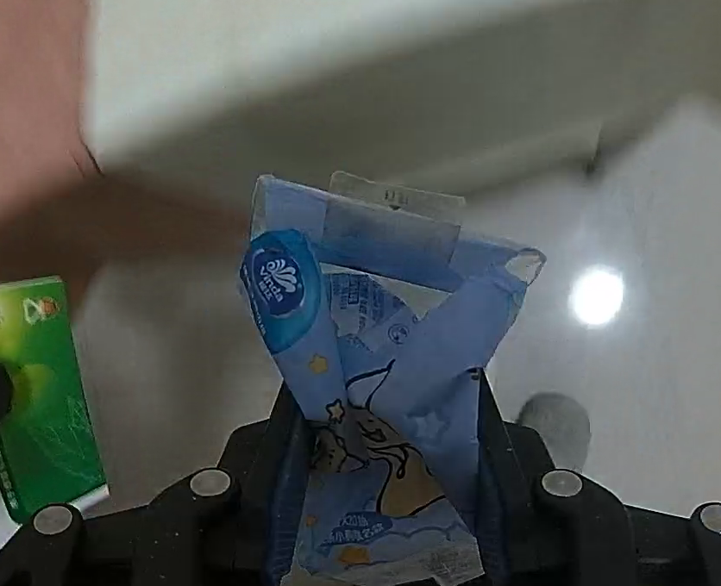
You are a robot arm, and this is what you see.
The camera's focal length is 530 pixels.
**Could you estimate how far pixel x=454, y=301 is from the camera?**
Its depth is about 9.4 cm.

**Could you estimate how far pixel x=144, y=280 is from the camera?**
Its depth is about 104.5 cm.

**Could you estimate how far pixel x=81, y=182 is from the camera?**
Its depth is about 26.3 cm.

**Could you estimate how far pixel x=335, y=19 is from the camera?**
Its depth is about 19.0 cm.

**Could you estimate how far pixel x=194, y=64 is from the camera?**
Its depth is about 20.5 cm.

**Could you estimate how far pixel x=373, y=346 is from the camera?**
Its depth is about 9.7 cm.

